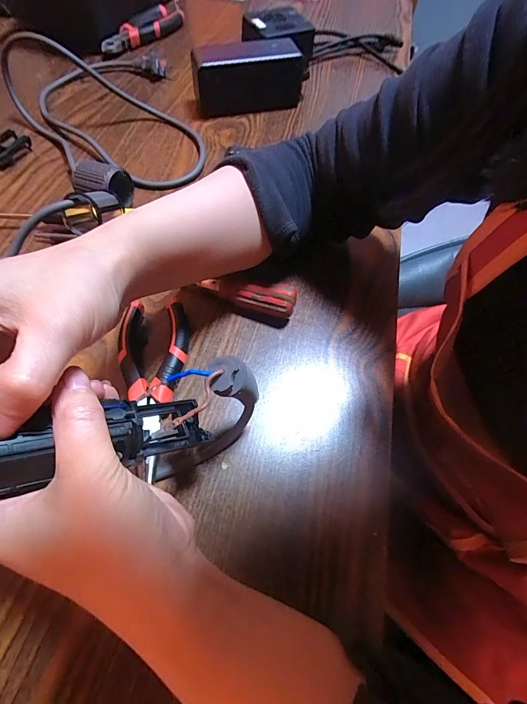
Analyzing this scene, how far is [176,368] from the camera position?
250 mm

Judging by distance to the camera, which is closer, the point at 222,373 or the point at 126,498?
the point at 126,498

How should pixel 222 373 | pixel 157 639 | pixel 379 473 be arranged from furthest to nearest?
pixel 379 473 → pixel 222 373 → pixel 157 639

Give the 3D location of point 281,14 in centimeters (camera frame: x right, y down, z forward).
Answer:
(2.2, -43.9, 47.5)

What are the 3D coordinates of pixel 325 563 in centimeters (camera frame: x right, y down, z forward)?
(3.8, 13.1, 20.4)

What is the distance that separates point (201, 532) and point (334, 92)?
22.19 inches

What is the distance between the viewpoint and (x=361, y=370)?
27.6cm

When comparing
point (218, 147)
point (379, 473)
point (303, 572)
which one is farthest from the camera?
point (218, 147)

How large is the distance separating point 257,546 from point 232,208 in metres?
0.22

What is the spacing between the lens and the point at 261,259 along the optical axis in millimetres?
275

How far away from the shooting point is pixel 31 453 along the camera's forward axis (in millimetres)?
129

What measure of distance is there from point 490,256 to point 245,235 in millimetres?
152

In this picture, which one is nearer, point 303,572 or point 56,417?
point 56,417

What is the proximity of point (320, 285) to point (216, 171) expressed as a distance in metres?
0.13

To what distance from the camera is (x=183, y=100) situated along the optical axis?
1.522ft

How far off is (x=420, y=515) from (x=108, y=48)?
2.361ft

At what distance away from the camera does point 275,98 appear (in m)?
0.45

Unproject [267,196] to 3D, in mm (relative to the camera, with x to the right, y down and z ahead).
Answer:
(2, -107, 245)

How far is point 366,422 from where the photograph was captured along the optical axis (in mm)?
253

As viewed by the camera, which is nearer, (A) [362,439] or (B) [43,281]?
(B) [43,281]

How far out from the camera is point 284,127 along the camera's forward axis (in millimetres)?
443

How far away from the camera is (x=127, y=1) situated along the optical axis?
0.53 m

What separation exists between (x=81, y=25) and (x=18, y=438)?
73.5 cm
